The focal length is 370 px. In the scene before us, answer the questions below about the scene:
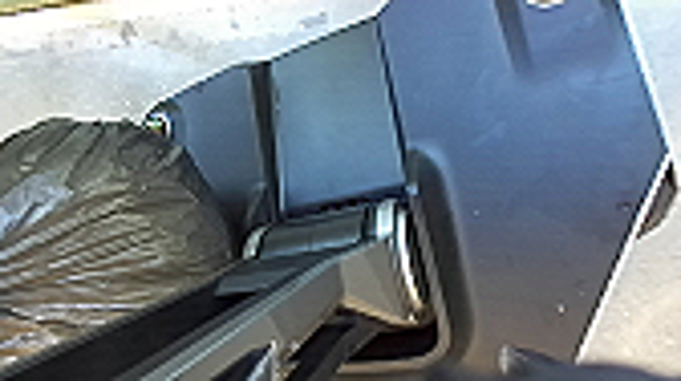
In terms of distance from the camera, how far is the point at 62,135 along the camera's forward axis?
0.321m

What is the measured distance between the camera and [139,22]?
0.952 metres

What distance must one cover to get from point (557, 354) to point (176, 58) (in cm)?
96.1

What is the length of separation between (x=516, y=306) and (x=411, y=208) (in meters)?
0.142

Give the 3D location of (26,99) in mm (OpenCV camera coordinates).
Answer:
(-985, -289, 1147)

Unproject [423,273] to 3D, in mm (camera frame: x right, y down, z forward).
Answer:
(84, 82, 361)

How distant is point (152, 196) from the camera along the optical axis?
0.331m

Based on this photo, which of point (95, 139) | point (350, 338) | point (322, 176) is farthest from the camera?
point (322, 176)

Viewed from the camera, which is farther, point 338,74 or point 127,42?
point 127,42

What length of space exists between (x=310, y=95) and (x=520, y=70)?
11.09 inches

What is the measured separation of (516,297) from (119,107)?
1.045m

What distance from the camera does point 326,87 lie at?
0.529 meters

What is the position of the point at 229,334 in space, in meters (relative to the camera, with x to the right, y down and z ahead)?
(-0.047, 0.062, 0.156)

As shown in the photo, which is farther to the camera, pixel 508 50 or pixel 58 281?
pixel 508 50

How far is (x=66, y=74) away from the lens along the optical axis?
3.510ft

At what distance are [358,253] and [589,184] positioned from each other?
240mm

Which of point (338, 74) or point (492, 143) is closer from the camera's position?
point (492, 143)

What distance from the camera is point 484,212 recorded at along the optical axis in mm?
382

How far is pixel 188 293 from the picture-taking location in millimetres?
267

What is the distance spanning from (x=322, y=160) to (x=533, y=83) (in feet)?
0.889

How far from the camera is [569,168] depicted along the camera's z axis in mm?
359

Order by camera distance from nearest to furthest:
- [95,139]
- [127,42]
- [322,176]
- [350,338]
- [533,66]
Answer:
[350,338] < [95,139] < [533,66] < [322,176] < [127,42]

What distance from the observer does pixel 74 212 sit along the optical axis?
29.9 cm
